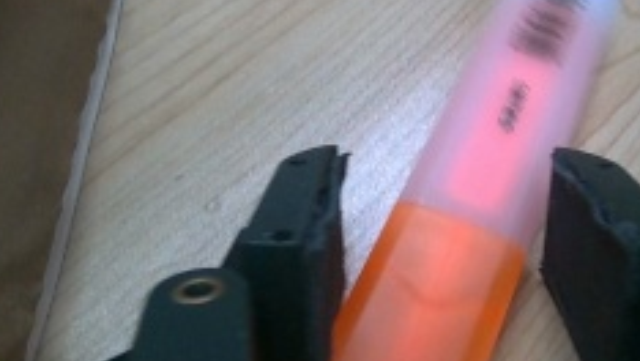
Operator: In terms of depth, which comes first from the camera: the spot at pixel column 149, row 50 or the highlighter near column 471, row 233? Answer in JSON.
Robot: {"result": "highlighter near column 471, row 233"}
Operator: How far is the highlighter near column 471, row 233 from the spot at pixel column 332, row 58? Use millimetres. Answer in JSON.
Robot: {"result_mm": 59}
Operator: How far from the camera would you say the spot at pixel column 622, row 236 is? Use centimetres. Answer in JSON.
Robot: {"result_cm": 7}
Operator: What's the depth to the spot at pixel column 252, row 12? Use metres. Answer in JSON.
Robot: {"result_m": 0.15}
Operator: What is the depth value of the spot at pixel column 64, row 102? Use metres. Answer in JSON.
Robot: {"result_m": 0.12}
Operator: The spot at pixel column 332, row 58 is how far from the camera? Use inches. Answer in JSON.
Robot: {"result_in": 5}
